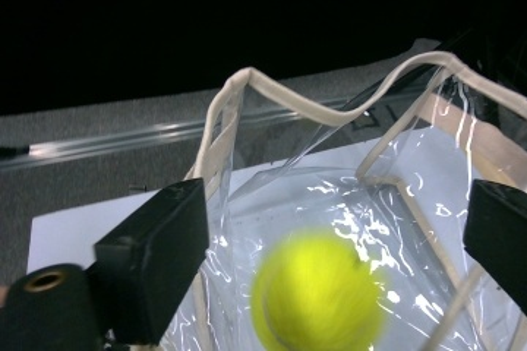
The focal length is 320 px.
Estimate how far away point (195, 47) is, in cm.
105.3
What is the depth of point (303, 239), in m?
0.336
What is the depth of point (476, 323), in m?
0.296
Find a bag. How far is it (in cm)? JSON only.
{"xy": [365, 180], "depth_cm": 37.2}
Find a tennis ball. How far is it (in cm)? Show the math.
Position in the image: (315, 309)
Opposite edges: (252, 289), (379, 289)
Size in pixels = 379 − 252 = 127 px
Physical size ≈ 12.4 cm
Distance = focal length × physical size / size in pixels = 320 × 12.4 / 127 = 31.2 cm
